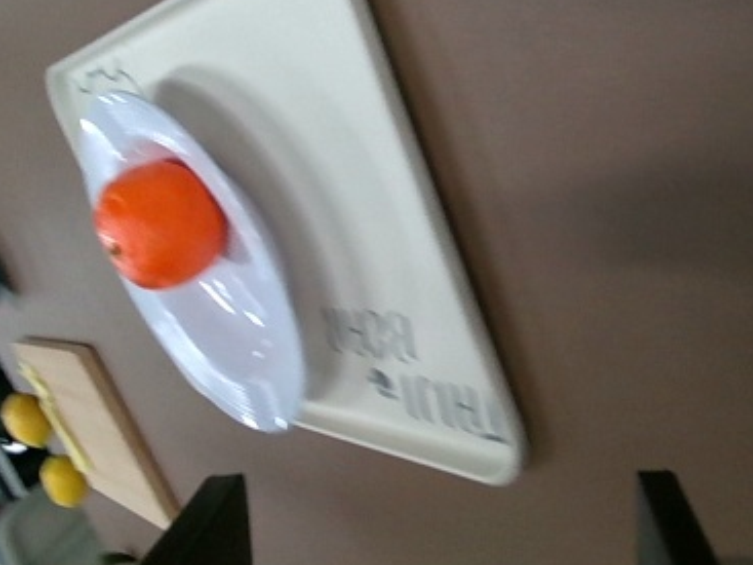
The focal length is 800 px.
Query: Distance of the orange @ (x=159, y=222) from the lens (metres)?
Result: 0.443 m.
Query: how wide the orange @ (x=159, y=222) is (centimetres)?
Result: 6.9 cm.
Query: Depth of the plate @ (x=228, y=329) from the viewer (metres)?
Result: 0.534 m.
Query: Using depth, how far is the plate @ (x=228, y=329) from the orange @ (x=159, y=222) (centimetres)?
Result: 11.8 cm.
